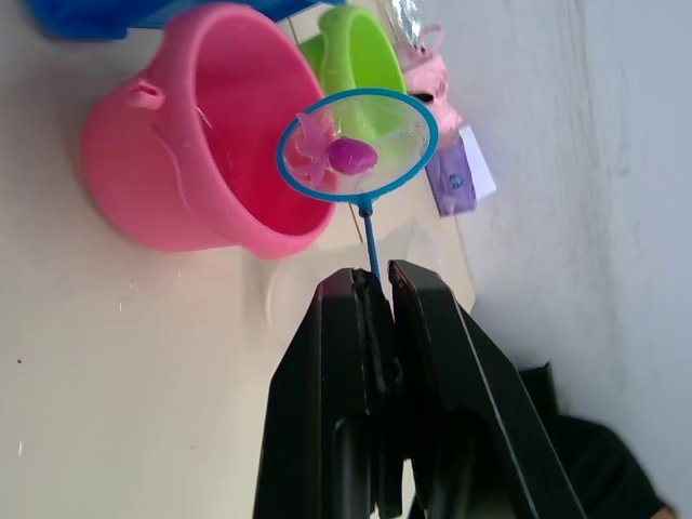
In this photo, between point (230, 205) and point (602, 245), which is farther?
point (602, 245)

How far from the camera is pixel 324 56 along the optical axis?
0.962 feet

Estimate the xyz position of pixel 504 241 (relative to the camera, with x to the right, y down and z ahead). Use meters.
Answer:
(0.322, -0.027, 0.871)

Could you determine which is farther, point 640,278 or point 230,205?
point 640,278

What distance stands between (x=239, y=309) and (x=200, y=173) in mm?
134

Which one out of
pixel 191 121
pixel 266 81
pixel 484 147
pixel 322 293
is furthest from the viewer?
pixel 484 147

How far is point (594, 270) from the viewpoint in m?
0.826

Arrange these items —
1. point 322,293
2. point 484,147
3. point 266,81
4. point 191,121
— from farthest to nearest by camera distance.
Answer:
point 484,147 > point 266,81 > point 191,121 > point 322,293

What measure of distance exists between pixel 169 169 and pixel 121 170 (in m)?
0.029

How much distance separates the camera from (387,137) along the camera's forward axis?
0.209 meters

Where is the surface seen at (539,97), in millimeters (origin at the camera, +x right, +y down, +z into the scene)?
(326, -268, 719)

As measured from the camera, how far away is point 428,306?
7.0 centimetres

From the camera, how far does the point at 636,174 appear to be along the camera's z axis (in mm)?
718

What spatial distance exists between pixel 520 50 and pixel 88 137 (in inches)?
27.76

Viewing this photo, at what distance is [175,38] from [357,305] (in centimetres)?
14.3

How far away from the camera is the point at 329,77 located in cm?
29.0

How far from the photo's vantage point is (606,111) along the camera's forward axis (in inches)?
27.25

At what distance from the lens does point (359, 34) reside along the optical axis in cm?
33.0

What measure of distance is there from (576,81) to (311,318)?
781 mm

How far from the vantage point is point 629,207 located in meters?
0.746

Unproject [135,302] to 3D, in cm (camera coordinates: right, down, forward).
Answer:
(-10.6, 2.4, 20.9)

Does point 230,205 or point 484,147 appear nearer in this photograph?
point 230,205

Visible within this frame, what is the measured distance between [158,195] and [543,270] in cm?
83.8
